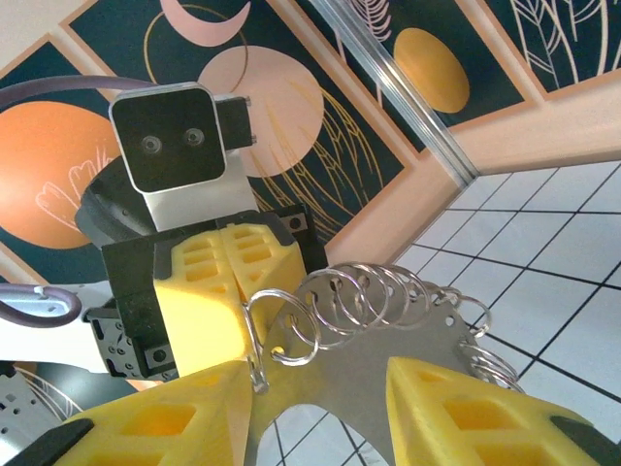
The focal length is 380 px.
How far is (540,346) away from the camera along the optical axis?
0.37m

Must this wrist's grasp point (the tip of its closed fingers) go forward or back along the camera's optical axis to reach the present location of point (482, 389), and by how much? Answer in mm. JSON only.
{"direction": "back", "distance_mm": 22}

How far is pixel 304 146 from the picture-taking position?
77.1cm

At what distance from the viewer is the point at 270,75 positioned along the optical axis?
2.446ft

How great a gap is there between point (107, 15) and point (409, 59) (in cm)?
55.3

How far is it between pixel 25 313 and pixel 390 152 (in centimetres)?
68.9

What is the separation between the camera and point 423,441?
6.4cm

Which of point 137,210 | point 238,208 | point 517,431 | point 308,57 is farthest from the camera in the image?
point 308,57

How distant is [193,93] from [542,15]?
0.50 meters

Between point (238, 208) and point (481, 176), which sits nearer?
point (238, 208)

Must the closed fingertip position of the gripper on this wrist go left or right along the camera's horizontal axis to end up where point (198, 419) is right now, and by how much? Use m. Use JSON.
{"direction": "left", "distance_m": 0.021}

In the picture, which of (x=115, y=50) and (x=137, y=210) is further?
(x=115, y=50)

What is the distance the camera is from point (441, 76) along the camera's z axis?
26.97 inches

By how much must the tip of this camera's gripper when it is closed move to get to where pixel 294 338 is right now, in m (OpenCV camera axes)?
(-0.007, -0.003, 0.026)

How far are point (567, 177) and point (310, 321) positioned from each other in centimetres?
58.7

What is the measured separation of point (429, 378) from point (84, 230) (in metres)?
0.26

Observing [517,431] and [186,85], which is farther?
[186,85]

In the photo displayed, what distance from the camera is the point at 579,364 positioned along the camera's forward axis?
1.088ft

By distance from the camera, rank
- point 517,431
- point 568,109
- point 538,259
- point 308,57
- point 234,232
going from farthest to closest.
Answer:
point 308,57 > point 568,109 > point 538,259 > point 234,232 > point 517,431

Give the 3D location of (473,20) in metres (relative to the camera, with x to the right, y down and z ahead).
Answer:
(0.235, -0.312, 0.548)

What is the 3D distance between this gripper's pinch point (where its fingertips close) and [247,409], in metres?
0.02

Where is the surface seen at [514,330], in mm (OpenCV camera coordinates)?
(222, 101, 412)

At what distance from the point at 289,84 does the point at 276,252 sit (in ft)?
2.27

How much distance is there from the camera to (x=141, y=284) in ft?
0.56

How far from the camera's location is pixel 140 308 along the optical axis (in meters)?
0.17

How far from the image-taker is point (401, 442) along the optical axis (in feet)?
0.27

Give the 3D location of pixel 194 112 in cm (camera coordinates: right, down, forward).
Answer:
(-5.0, -5.4, 16.5)
